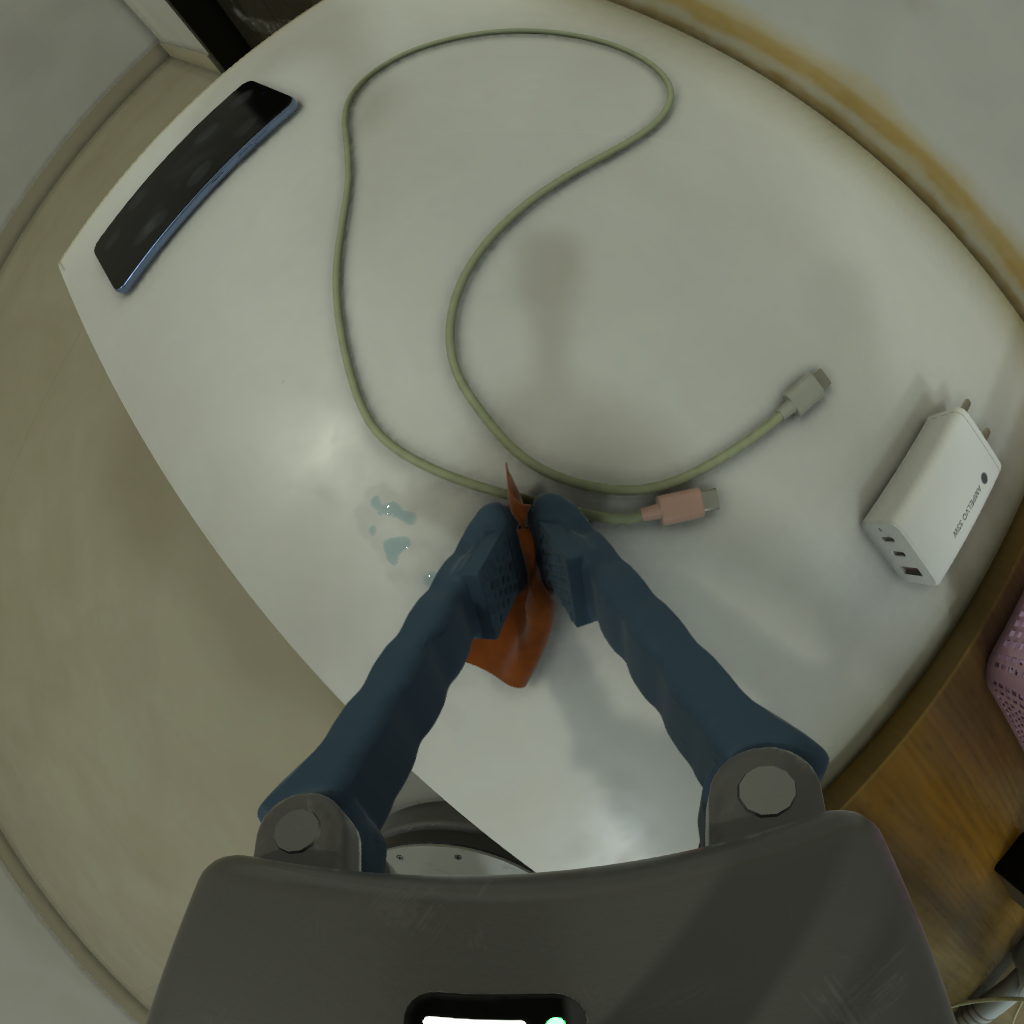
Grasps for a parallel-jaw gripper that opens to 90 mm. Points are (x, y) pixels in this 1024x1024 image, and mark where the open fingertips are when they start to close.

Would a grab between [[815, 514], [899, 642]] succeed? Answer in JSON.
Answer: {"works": false, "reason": "misses"}

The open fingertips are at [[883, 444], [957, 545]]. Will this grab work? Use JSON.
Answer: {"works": true}

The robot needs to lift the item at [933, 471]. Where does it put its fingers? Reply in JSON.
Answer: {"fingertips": [[840, 465], [952, 585]]}

